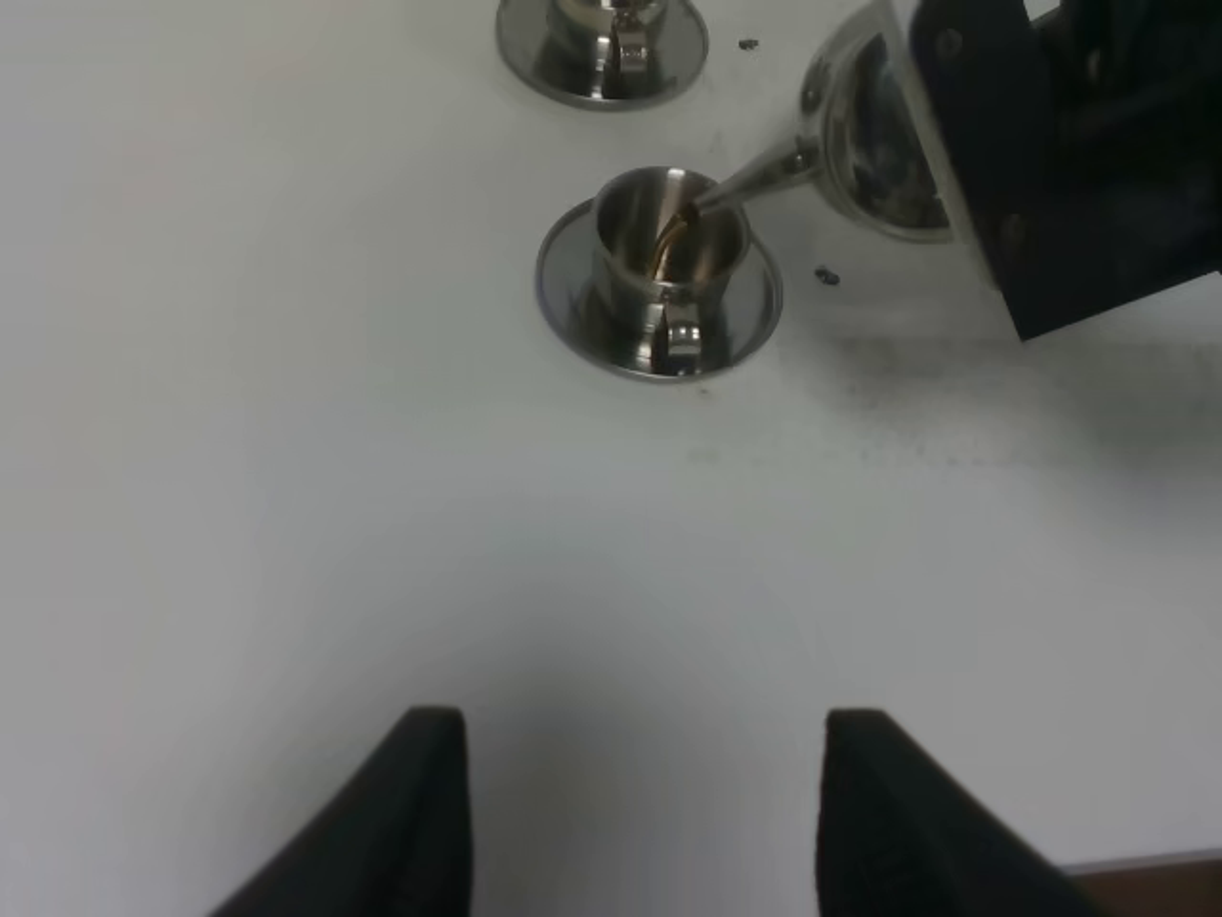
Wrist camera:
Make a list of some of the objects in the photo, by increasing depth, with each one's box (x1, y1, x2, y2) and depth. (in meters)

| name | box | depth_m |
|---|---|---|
| metal cup | [592, 168, 752, 363] | 0.411 |
| metal saucer | [537, 201, 783, 382] | 0.441 |
| metal saucer | [496, 0, 708, 111] | 0.507 |

